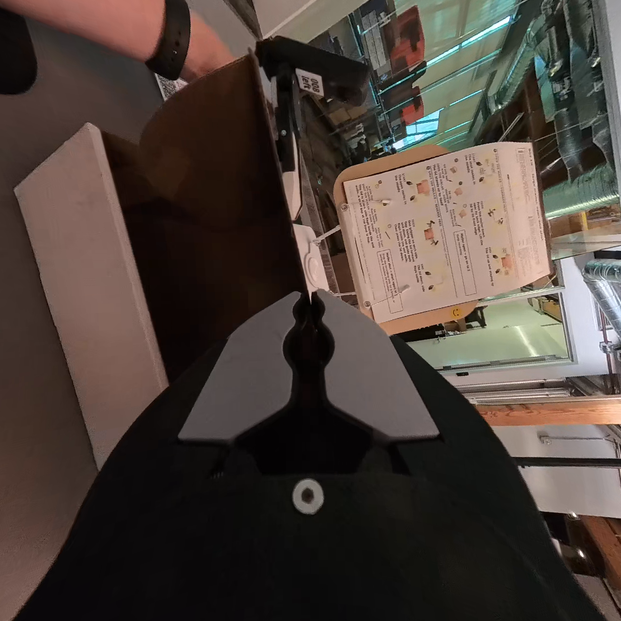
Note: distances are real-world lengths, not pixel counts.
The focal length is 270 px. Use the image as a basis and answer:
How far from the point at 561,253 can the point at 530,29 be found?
288.0 centimetres

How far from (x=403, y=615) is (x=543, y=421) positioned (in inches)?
133.69

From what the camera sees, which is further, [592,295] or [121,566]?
[592,295]

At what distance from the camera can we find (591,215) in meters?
3.26

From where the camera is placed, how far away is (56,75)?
0.24 m

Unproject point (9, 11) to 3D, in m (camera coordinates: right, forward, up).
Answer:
(-0.221, 0.197, 0.219)

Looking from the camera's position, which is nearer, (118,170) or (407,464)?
(407,464)

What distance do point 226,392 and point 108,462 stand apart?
0.094 ft

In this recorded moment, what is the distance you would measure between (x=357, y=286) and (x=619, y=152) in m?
2.88

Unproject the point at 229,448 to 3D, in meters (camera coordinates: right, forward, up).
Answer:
(-0.019, 0.062, -0.032)

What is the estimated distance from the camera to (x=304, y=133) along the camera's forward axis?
3.19 meters

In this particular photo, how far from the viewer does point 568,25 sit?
2.59 meters

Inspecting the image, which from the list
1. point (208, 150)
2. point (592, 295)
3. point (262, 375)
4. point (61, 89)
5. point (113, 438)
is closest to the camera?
point (262, 375)

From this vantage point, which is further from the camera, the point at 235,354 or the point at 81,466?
the point at 81,466

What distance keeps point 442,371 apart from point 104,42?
4.54m

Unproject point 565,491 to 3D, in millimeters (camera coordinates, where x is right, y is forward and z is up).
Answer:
(3951, 4114, -2813)

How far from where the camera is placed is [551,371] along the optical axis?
348.4cm

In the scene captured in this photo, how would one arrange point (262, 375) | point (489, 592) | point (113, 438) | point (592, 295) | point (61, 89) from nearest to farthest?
point (489, 592)
point (262, 375)
point (113, 438)
point (61, 89)
point (592, 295)

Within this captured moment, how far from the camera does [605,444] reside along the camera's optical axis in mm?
3827

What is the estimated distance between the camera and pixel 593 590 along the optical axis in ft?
15.28

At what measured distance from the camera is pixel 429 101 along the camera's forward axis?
15.353 ft

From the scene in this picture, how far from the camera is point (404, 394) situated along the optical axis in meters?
0.07

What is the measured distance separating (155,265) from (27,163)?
0.11 metres
